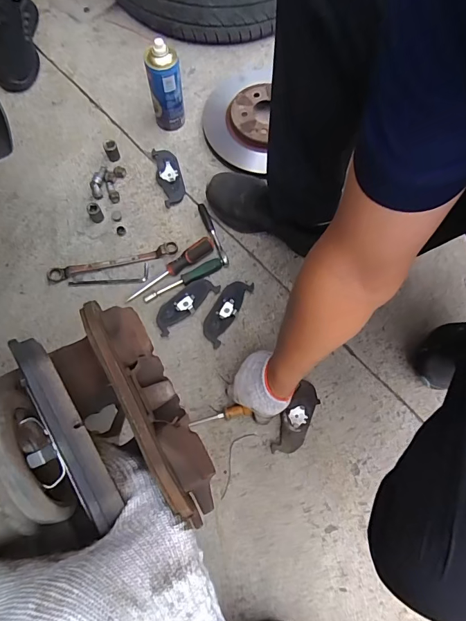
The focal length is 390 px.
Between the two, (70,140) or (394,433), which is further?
(70,140)

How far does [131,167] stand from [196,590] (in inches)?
32.01

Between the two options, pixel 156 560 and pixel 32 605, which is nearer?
pixel 32 605

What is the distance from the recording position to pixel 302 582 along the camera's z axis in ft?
2.094

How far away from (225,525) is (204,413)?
0.609ft

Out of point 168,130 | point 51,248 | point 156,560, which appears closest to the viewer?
point 156,560

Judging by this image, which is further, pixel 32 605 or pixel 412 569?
pixel 412 569

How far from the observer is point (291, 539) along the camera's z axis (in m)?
0.653

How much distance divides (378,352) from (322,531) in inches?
12.94

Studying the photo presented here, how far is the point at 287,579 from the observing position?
638 mm

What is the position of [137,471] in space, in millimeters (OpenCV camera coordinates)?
(-50, 85, 204)

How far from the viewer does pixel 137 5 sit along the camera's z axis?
0.884m

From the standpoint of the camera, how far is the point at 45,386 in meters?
0.201

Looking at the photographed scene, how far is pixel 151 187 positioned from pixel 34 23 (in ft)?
1.730

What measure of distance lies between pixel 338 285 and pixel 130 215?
1.830ft

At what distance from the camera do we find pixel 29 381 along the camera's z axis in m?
0.200

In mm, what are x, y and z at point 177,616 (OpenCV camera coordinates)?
(-24, 130, 165)

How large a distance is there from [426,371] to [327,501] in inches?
11.14

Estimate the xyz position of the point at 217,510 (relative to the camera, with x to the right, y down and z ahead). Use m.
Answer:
(-0.026, 0.338, 0.656)

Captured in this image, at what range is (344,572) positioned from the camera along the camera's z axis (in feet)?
2.114

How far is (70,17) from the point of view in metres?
0.962

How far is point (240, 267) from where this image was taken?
2.558 feet

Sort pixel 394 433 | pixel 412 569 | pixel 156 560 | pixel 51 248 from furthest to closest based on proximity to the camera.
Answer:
1. pixel 51 248
2. pixel 394 433
3. pixel 412 569
4. pixel 156 560
